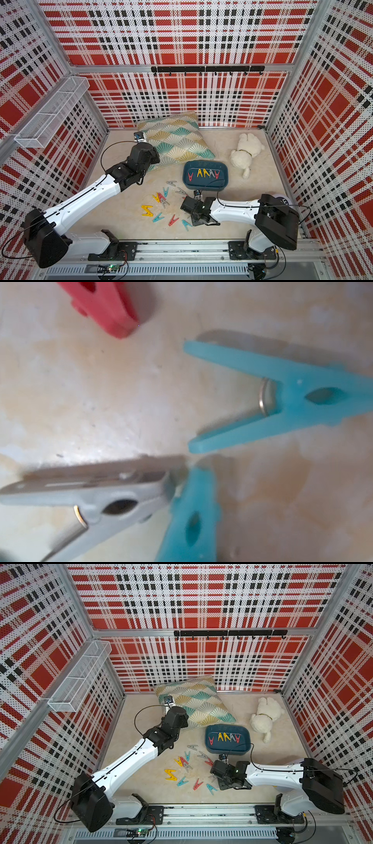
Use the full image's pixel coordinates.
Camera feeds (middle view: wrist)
Input: Estimate the real-world distance between point 158,553 and the teal clothespin at 193,529. (in mm) No need to be exact. Number only.
Output: 17
Input: Is the gap between the camera and the teal clothespin at 193,529 smaller than 48 mm? Return a boolean.
Output: False
Input: I'd like to know which is nearer the camera: point 124,312 or point 152,556.
Output: point 124,312
Input: How far away does the grey clothespin at 94,501 sit from the point where this was shot, in mm? No need to be exact. Number only.
Output: 84
